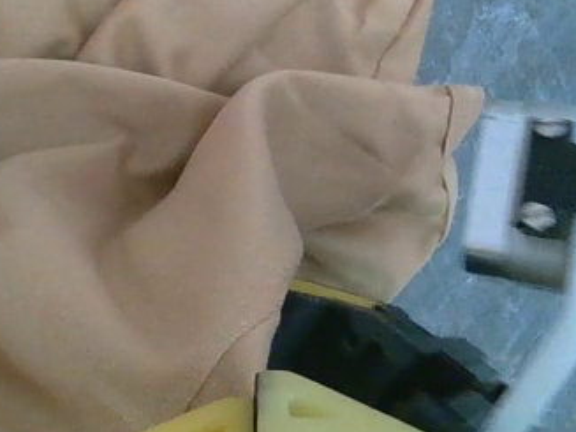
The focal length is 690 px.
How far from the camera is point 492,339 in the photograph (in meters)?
0.35

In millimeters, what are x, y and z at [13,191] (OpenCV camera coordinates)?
(-70, -6, 172)

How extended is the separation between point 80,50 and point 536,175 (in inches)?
5.16

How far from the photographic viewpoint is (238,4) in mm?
223

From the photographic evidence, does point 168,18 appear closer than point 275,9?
Yes

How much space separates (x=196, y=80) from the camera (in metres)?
0.22

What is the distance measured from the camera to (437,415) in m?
0.14

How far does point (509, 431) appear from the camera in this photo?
13.9cm

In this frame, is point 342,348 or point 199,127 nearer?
point 342,348

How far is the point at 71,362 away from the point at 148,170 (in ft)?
0.20

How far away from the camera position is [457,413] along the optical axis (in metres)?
0.14

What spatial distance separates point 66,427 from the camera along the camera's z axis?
0.551 feet

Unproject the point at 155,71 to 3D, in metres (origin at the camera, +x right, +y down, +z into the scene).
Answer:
(-0.041, -0.044, 0.208)

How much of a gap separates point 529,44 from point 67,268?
0.27 m

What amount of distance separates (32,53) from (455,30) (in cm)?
19.3

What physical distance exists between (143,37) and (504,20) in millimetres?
199

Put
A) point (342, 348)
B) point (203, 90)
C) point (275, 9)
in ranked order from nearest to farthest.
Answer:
point (342, 348) < point (203, 90) < point (275, 9)

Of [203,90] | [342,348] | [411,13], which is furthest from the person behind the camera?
[411,13]

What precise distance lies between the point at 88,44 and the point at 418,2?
0.14 meters

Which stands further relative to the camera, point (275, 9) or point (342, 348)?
point (275, 9)

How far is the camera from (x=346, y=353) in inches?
6.16

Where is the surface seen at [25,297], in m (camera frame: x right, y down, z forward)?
(-0.062, 0.019, 0.163)

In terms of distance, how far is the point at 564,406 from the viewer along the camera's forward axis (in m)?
0.40
